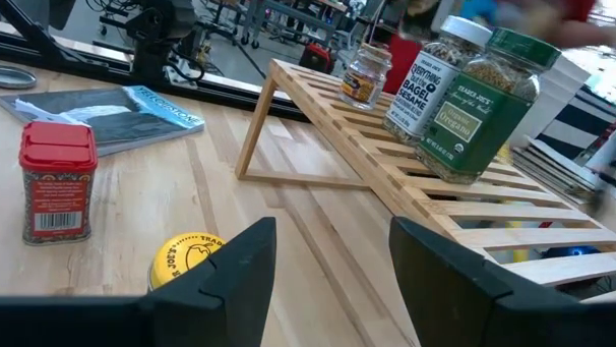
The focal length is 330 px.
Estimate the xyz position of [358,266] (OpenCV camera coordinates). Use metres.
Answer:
(0.061, 0.113, 0.402)

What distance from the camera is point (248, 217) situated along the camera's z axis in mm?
399

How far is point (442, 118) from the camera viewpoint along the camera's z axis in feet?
0.830

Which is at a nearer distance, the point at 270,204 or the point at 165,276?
the point at 165,276

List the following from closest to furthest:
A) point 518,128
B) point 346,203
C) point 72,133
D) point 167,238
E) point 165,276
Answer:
point 165,276, point 72,133, point 167,238, point 346,203, point 518,128

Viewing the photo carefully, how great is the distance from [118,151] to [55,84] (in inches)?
7.39

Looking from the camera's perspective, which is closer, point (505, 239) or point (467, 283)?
point (467, 283)

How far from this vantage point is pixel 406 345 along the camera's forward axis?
1.072 ft

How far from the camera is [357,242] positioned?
1.452 feet

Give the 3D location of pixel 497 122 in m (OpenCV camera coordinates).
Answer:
(0.130, -0.035, 0.228)

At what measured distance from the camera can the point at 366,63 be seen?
0.328m

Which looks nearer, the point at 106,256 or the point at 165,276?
the point at 165,276

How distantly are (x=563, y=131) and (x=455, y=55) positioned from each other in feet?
4.300

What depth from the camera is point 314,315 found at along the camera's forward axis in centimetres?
31.3

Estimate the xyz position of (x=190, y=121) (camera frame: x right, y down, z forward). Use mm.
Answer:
(-191, -84, 531)

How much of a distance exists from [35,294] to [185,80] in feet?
1.596

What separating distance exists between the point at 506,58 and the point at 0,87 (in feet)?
1.882

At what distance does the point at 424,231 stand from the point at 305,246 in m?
0.313

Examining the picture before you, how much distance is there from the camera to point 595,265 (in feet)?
0.723

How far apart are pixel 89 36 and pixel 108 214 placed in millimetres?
3050

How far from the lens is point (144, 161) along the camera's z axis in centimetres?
41.1

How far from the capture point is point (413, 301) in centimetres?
8.6

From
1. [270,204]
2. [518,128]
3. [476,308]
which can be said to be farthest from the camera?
[518,128]
